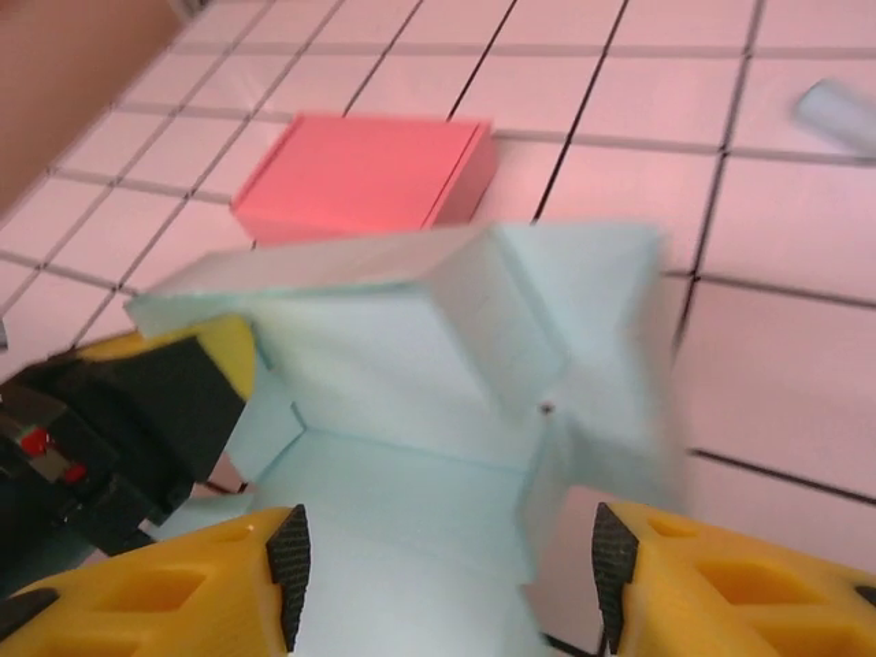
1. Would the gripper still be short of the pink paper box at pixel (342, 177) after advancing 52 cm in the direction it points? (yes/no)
No.
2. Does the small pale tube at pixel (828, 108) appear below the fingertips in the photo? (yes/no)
No.
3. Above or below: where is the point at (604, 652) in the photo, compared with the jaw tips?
Below.
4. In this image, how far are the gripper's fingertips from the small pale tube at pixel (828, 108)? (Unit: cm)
35.4 cm.
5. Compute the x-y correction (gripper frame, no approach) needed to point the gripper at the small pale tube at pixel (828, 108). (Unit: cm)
22.4 cm right, then 5.1 cm up.
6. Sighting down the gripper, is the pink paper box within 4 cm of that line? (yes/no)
No.
